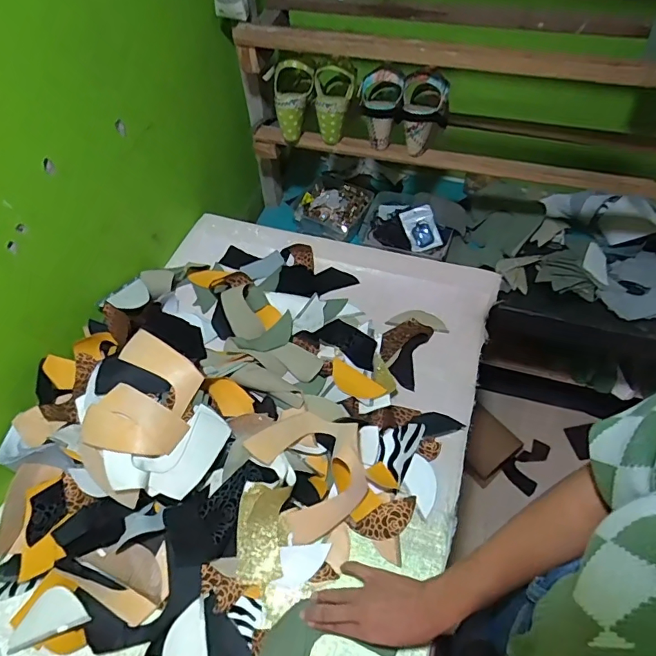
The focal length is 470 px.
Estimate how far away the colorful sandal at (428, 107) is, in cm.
88.1
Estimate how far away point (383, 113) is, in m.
0.864
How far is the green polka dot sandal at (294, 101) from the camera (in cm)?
92.2
